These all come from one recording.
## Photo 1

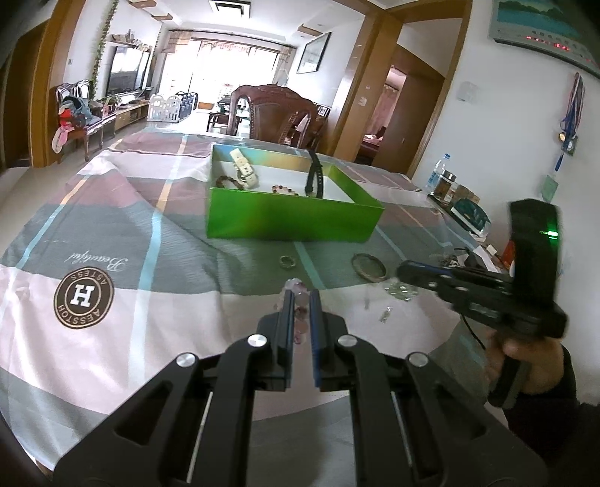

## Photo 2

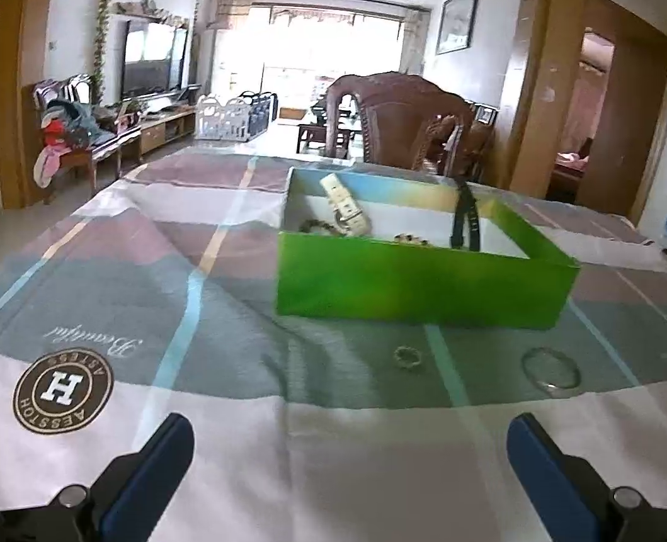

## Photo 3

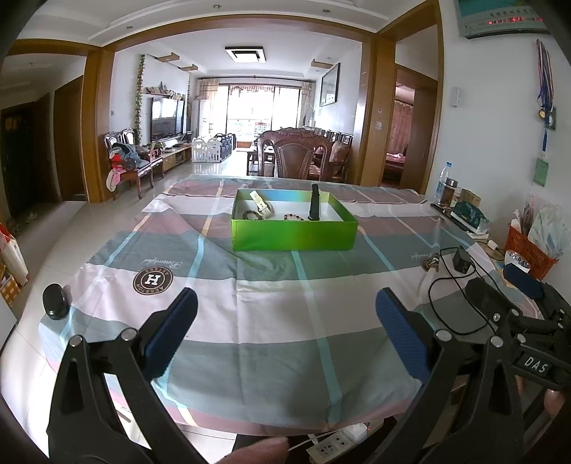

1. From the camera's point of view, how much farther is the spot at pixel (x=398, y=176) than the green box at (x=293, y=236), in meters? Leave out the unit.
3.173
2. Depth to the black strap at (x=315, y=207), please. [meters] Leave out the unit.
0.611
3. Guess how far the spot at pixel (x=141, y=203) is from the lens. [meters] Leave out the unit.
2.481
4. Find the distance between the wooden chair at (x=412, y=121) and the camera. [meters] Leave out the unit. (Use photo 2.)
1.097
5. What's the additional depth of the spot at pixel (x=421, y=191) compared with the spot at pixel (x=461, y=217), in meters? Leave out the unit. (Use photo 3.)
0.708
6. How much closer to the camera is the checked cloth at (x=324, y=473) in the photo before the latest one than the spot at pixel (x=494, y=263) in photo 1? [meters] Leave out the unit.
0.362
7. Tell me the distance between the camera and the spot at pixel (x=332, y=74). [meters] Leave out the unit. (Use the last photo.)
3.626
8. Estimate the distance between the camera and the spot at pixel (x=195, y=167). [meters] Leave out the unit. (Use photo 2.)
0.673
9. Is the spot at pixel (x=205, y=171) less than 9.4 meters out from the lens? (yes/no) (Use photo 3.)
Yes
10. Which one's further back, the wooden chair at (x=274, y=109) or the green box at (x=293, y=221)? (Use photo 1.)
wooden chair
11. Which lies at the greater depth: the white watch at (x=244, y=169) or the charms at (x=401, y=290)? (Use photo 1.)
white watch
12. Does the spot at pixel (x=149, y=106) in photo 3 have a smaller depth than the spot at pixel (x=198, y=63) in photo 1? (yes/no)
Yes
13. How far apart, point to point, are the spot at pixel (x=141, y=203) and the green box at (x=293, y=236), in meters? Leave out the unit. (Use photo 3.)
2.832
